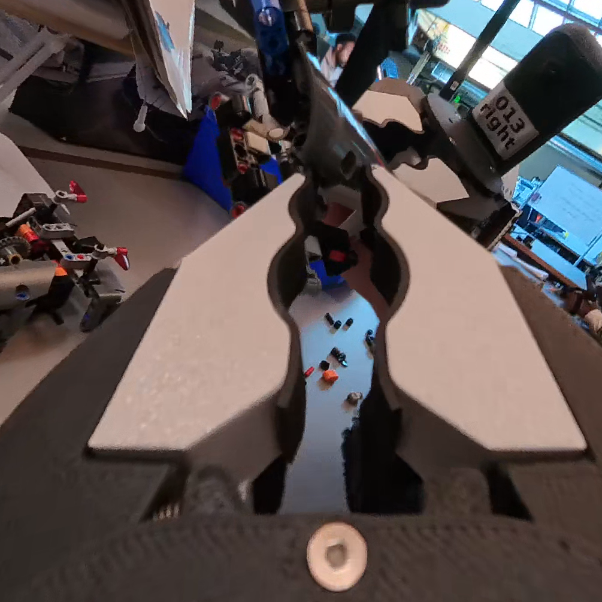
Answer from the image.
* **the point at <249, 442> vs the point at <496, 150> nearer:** the point at <249, 442>
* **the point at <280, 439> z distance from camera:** 0.078 metres
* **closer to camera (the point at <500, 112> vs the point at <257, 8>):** the point at <257, 8>
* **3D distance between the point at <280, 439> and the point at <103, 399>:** 0.026 metres
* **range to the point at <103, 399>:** 0.075 metres
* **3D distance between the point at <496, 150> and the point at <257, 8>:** 0.204 metres
